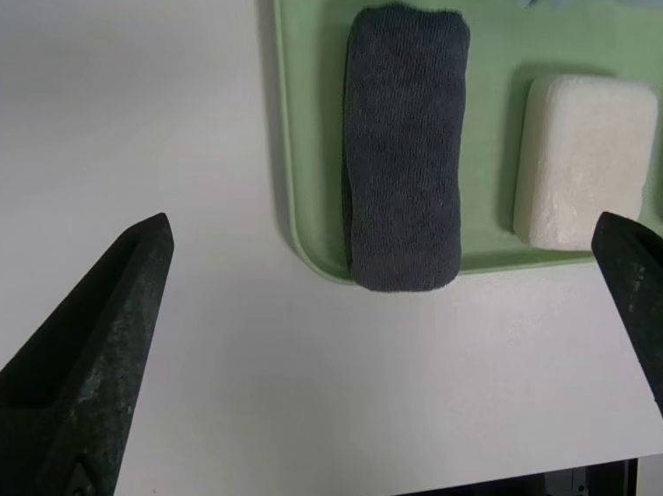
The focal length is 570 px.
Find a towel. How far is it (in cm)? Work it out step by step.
Location: (405, 147)
Endpoints: (397, 291), (408, 5)
Size in pixels = √((408 - 397)² + (291 - 5)²) = 286 px
True size ≈ 12.5 cm
Distance = focal length × true size / size in pixels = 570 × 12.5 / 286 = 24.9 cm
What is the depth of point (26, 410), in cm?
7.4
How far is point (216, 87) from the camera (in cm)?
26.9
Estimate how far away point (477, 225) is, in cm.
30.5
